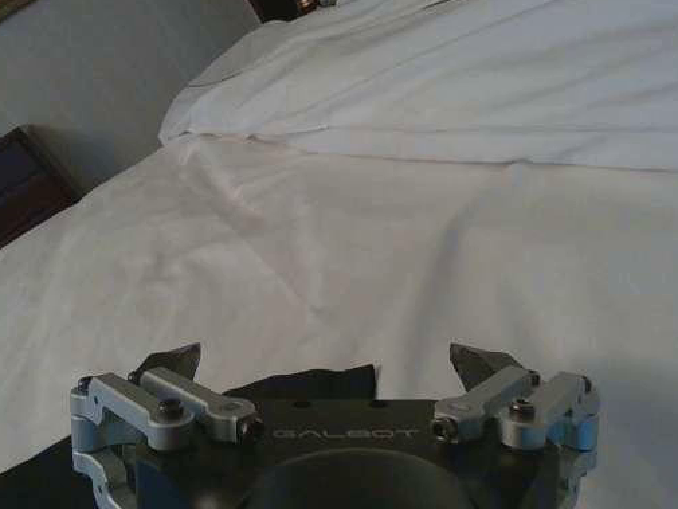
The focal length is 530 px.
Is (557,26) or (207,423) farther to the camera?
(557,26)

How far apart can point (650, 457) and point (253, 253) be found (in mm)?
372

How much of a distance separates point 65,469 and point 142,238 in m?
0.37

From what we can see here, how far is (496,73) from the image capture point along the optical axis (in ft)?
1.25

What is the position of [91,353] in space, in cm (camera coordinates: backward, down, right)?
(-50.3, 9.8, -24.2)

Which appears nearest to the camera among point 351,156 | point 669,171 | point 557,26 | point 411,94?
point 669,171

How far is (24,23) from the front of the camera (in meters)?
2.78

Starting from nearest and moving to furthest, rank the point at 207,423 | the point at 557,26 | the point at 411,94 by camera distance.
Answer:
the point at 207,423, the point at 557,26, the point at 411,94

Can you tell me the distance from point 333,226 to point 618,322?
0.874ft

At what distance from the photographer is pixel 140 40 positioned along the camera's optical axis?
10.064 ft

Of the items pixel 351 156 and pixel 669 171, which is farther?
pixel 351 156

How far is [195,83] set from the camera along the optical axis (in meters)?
1.38

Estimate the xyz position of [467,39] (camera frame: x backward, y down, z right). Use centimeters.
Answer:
(-40.9, -16.7, 10.0)

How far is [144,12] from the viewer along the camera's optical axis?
303.6 cm

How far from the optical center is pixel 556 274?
0.28 metres

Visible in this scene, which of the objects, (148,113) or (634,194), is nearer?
(634,194)

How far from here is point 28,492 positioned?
0.36 m

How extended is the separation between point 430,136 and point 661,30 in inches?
7.11

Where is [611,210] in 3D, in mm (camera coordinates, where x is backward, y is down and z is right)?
(-294, -24, 147)

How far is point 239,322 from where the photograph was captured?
430mm

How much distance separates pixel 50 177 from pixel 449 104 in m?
2.71

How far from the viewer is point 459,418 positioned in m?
0.13

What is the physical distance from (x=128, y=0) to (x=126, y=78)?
17.76 inches
